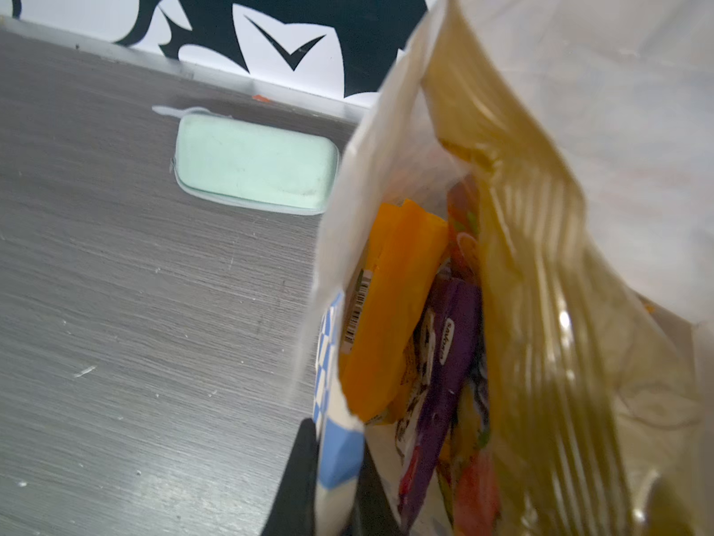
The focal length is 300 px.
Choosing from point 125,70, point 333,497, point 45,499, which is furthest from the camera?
point 125,70

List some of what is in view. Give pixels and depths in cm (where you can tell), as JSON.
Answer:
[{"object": "paper bag", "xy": [653, 117]}, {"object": "worktop", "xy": [73, 324], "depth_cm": 31.3}]

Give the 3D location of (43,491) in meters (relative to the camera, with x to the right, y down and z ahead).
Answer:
(-0.322, 0.214, 0.290)

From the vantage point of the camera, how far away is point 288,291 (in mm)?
322

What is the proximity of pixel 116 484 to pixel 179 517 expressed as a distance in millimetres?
73

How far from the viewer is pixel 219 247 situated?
32.7 centimetres

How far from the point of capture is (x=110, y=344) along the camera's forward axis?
1.021ft

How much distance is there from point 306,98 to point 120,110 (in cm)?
22.2

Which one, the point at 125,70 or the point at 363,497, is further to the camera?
the point at 125,70

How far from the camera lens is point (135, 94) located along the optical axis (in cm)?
35.2

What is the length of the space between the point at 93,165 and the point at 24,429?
27.8 cm

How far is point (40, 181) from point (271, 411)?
0.367 metres

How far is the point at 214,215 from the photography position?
33.3 centimetres

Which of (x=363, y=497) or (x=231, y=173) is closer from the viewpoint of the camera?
(x=363, y=497)

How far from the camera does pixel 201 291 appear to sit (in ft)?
1.051

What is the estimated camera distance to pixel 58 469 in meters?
0.294

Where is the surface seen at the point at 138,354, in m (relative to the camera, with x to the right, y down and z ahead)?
(-0.235, 0.087, 0.310)

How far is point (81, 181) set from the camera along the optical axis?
336 millimetres
